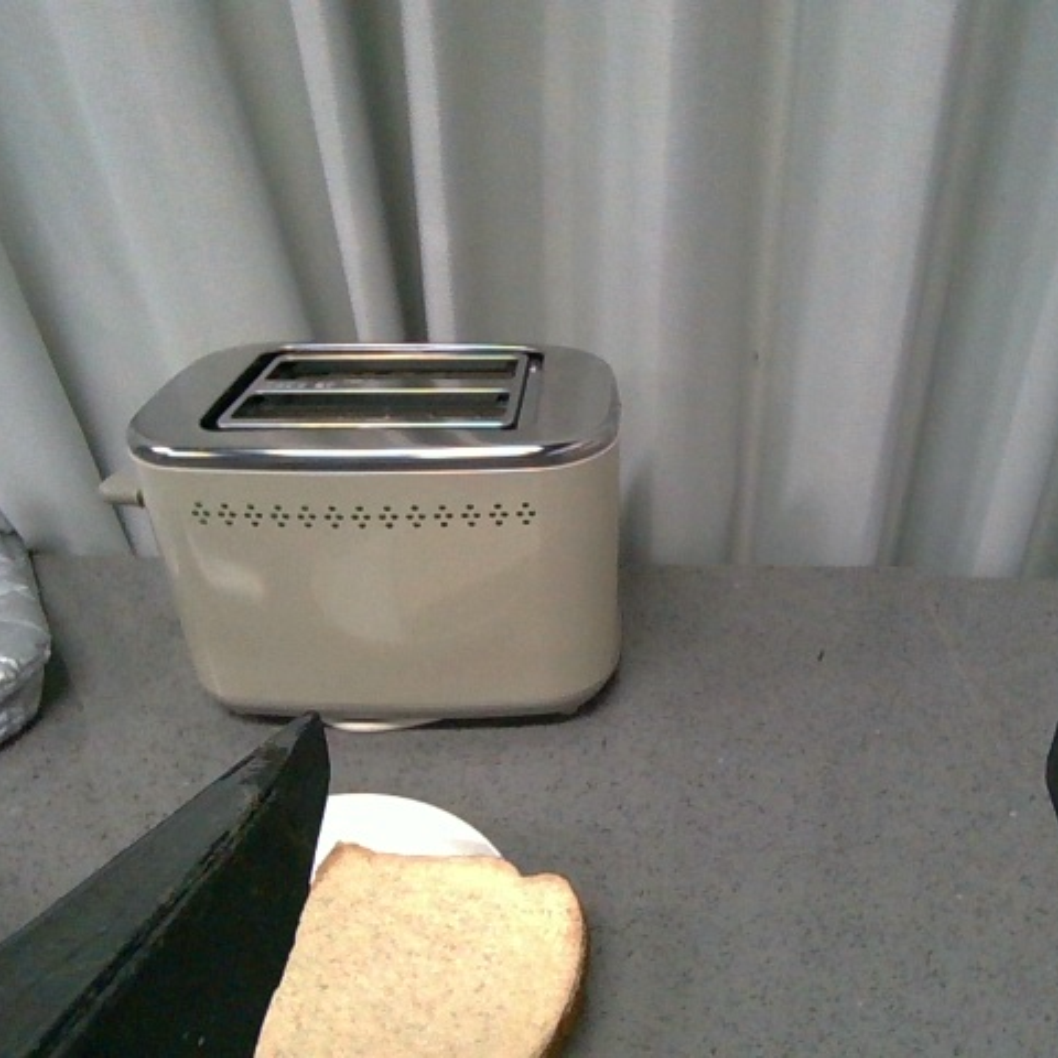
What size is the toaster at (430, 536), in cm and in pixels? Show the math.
Real span ≈ 23.4 cm
Endpoints: (157, 536), (618, 536)
Span in pixels = 618 - 157 = 461 px
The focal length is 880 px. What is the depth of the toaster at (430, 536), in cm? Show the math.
Depth = focal length * real span / span in pixels = 880 * 23.4 / 461 = 44.7 cm
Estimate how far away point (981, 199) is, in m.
0.560
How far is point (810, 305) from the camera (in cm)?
58.8
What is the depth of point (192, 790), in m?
0.468
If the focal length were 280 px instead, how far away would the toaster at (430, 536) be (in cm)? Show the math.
Depth = focal length * real span / span in pixels = 280 * 23.4 / 461 = 14.2 cm
